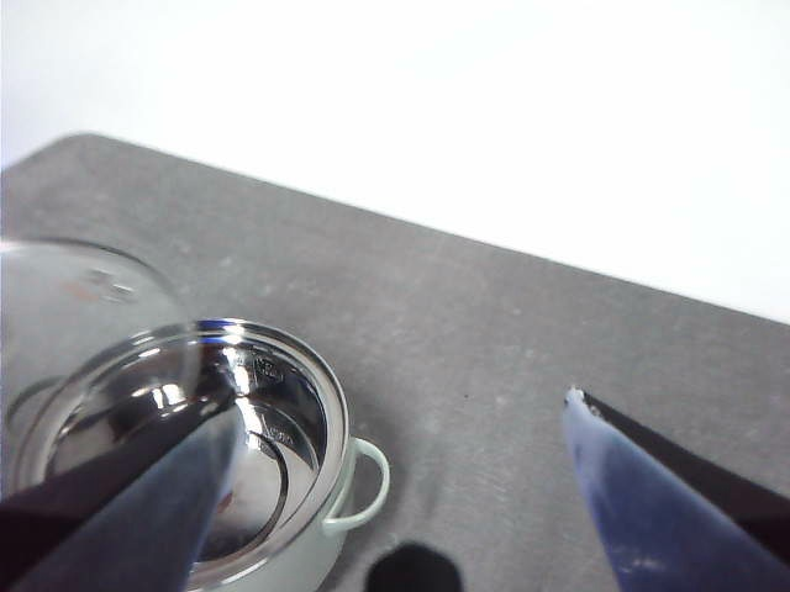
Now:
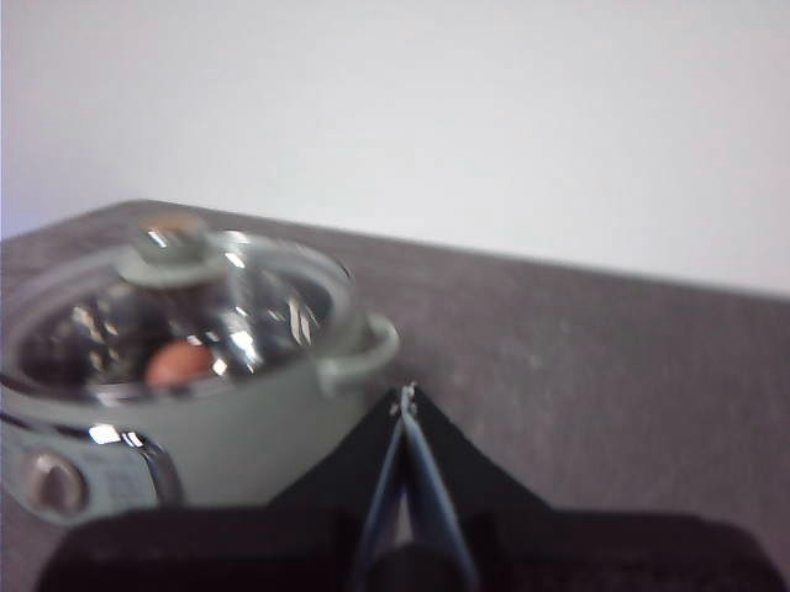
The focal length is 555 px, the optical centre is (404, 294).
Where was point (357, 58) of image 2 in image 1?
[331, 28]
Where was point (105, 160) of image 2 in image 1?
[41, 92]
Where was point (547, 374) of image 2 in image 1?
[512, 414]
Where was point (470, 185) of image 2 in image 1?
[448, 174]
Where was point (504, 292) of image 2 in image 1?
[475, 301]
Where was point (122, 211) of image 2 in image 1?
[68, 156]
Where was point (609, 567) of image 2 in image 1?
on the gripper
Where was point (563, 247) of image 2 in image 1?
[534, 242]
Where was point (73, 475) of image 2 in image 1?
out of view
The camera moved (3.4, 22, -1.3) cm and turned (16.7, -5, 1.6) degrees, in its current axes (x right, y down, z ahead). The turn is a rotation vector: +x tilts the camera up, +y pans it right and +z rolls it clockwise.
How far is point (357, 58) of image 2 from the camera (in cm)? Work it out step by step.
Same point in image 1: (331, 28)
Lens distortion: small
Without the rotation = (331, 28) rotated by (-16.7, 5, -1.6) degrees = (380, 210)
Parallax in y = 210 - 58 = 152 px
Pixels from centre = 210 - 294 = -84 px
Depth = (focal length × move down - pixels from centre × move ahead) / parallax = (555 × 22 - (-84) × (-1.3)) / 152 = (12210 - 109.2) / 152 = 12100.8 / 152 = 79.6 cm
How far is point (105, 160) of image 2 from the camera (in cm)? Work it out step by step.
Same point in image 1: (41, 92)
Lens distortion: small
Without the rotation = (41, 92) rotated by (-16.7, 5, -1.6) degrees = (121, 276)
Parallax in y = 276 - 160 = 116 px
Pixels from centre = 276 - 294 = -18 px
Depth = (focal length × move down - pixels from centre × move ahead) / parallax = (555 × 22 - (-18) × (-1.3)) / 116 = (12210 - 23.4) / 116 = 12186.6 / 116 = 105.1 cm
